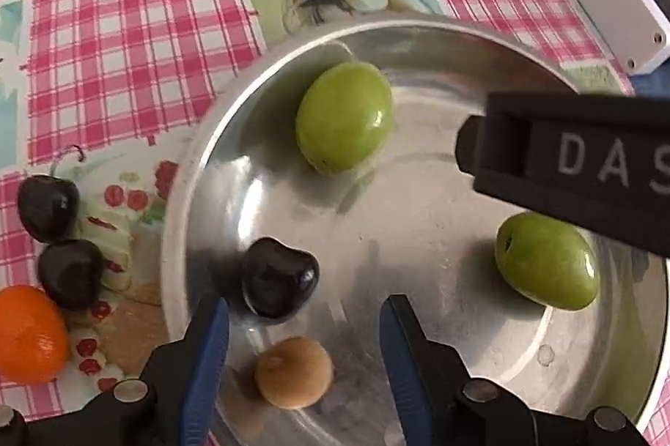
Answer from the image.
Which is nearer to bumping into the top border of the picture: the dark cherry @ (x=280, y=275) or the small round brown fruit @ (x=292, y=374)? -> The dark cherry
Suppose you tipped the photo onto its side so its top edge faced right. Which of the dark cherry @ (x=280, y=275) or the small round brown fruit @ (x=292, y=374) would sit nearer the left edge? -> The small round brown fruit
